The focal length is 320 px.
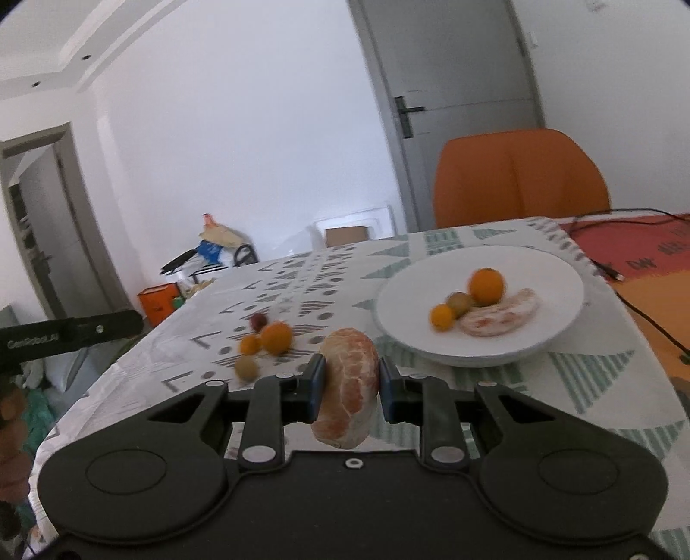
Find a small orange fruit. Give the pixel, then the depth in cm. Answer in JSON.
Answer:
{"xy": [250, 345], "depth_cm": 35.3}

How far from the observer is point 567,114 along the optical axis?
1.07 m

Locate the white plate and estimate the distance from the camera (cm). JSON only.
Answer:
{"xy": [556, 276], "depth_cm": 27.9}

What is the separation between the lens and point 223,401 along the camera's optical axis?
8.1cm

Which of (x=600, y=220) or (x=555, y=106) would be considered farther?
(x=555, y=106)

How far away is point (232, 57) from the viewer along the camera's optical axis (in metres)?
1.52

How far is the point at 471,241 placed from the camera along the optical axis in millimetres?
489

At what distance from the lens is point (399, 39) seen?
4.379ft

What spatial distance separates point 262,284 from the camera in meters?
0.56

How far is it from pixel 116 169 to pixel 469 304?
286.0 centimetres

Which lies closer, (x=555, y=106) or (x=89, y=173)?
(x=555, y=106)

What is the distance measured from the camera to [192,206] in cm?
203.0

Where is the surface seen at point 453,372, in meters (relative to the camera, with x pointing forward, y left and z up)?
(0.251, -0.081, -0.073)

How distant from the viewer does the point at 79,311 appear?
7.552 feet

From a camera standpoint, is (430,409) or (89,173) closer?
(430,409)

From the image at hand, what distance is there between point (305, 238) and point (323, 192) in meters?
0.29

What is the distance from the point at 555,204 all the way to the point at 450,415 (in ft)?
2.72

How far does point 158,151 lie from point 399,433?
2.47 meters

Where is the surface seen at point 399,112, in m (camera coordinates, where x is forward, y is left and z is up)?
(1.527, -0.236, 0.911)

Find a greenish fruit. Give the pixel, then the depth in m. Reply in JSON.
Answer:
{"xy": [458, 302], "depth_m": 0.301}
